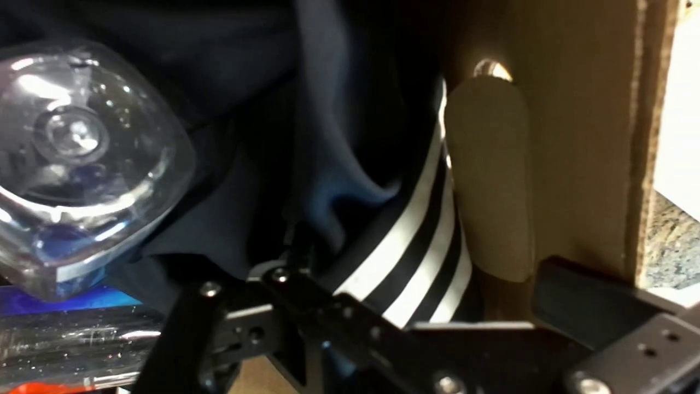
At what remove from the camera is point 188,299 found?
0.105 m

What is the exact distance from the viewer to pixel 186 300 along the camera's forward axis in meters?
0.105

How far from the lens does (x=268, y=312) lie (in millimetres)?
106

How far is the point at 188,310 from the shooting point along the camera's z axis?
0.331 feet

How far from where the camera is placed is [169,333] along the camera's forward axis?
0.304 ft
